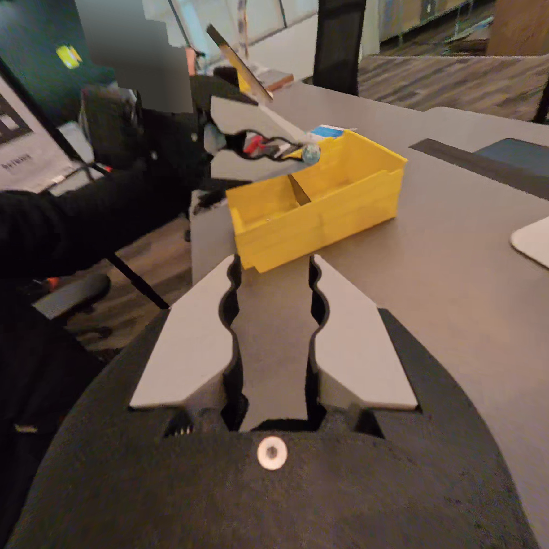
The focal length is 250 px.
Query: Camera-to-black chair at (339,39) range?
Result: 135.6 cm
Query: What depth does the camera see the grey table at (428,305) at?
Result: 31.7 cm
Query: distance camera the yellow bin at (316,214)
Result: 39.5 cm
